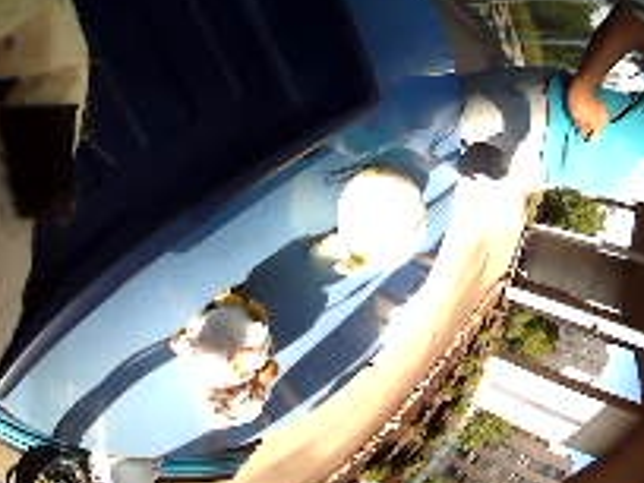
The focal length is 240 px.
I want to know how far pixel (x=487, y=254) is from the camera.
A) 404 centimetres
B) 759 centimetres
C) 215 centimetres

A) 404 centimetres

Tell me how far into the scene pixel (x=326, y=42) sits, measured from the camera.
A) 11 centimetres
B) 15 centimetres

B) 15 centimetres

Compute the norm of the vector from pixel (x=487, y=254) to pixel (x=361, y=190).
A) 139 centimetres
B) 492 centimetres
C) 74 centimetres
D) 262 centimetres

B) 492 centimetres

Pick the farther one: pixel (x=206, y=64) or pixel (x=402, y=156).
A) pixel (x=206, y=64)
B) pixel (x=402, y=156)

B) pixel (x=402, y=156)

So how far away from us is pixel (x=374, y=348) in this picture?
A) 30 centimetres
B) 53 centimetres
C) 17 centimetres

B) 53 centimetres

